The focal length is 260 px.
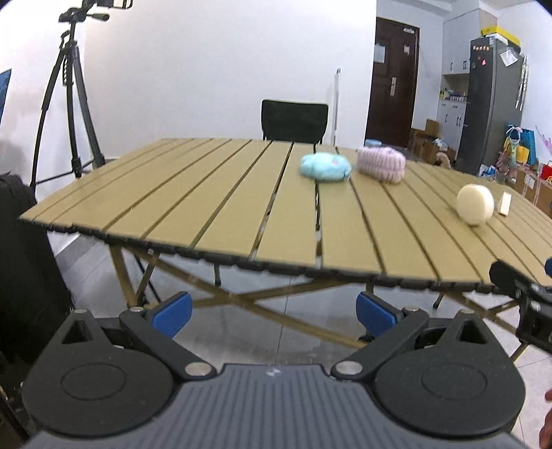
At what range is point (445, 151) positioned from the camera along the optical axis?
112.64 inches

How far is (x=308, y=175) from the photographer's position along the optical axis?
1.388 ft

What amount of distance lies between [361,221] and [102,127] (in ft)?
8.420

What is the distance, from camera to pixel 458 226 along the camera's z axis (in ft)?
0.987

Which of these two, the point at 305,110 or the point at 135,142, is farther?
the point at 135,142

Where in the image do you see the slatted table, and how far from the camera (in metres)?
[214,207], 0.305 metres

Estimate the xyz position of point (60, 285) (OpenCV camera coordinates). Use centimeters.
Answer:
(-54.9, 13.8, 47.7)

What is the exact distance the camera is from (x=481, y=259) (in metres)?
0.231

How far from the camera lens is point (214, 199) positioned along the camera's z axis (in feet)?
1.065

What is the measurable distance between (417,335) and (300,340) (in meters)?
0.686

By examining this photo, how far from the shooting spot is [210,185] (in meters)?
0.366

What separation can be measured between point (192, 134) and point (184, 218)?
1845mm

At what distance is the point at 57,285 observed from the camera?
0.464 m

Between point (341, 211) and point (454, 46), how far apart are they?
427.3 cm

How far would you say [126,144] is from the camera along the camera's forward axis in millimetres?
1969

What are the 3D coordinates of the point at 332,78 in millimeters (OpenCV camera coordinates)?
(397, -1065, 1537)

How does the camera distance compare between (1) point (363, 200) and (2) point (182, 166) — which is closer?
(1) point (363, 200)

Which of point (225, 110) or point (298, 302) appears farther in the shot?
point (225, 110)
